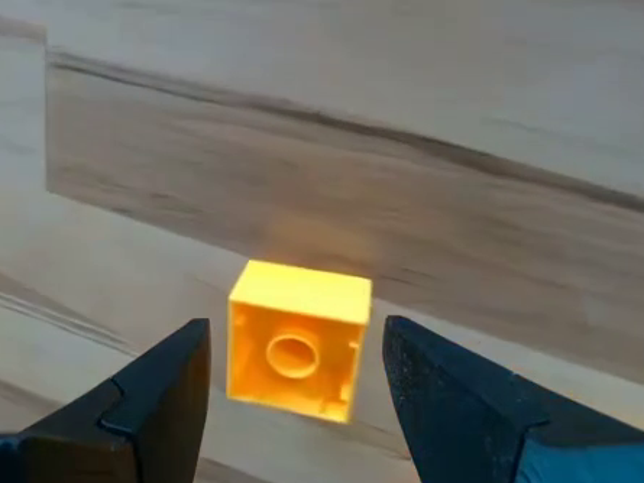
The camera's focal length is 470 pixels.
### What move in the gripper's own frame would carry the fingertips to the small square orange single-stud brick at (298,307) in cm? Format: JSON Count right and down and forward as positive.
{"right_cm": -0.1, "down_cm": -0.6, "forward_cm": 0.2}

